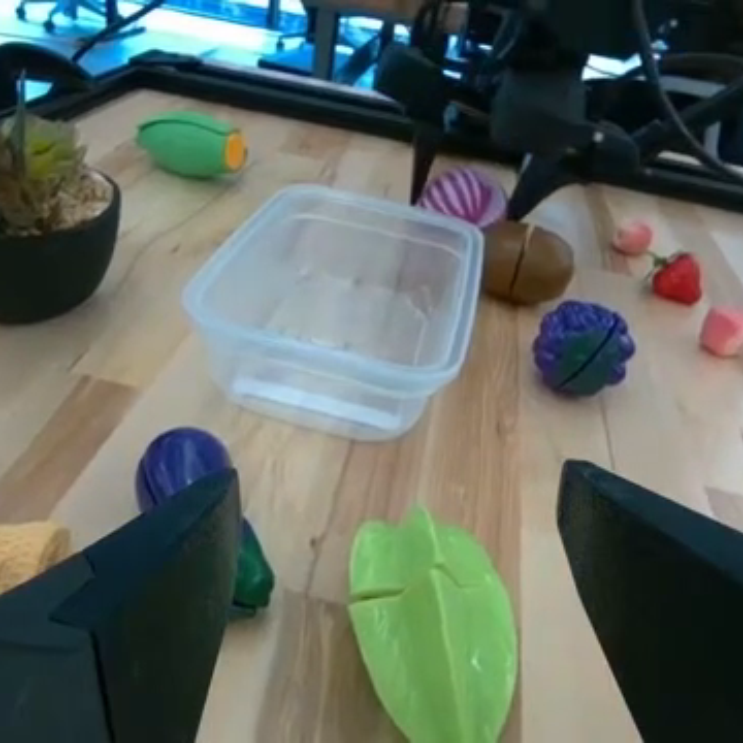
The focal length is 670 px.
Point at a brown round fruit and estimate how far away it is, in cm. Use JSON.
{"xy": [527, 250], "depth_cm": 40.9}
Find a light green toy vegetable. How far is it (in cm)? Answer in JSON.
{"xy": [432, 605], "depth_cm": 19.0}
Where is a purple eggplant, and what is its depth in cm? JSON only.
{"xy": [184, 457], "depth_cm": 23.8}
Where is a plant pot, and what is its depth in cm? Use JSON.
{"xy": [13, 279], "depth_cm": 30.9}
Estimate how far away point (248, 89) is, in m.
0.704
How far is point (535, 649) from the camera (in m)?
0.231
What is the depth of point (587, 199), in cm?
62.5
